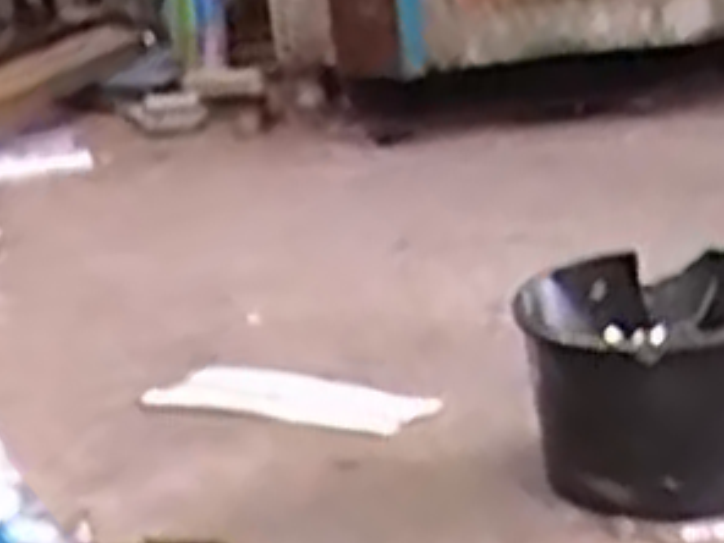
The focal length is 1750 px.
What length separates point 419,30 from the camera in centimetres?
218.4

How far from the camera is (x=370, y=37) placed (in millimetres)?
2183

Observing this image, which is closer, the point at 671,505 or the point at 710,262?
the point at 671,505

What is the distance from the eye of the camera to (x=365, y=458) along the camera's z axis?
120.2 cm

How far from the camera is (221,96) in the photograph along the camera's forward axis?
246.5cm

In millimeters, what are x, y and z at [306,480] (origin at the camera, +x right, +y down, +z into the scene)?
(-37, 143, 1199)

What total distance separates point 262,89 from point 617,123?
19.86 inches

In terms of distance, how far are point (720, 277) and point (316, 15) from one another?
123.3 centimetres

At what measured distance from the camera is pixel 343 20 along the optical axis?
2222mm

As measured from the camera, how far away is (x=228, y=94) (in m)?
2.462

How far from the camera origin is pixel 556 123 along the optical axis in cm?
232.8

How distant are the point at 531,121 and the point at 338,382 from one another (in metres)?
1.129

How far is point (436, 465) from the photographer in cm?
115.3

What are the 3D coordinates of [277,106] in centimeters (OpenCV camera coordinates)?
(-11.9, -23.3, 247.3)

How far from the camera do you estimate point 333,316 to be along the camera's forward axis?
5.174ft

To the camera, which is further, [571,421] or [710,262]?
[710,262]

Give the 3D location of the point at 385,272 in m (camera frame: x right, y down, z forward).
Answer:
(0.022, 0.001, 1.654)

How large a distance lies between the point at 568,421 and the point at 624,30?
1.301 m

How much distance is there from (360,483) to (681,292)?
0.836ft

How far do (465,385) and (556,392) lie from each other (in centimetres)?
21.8
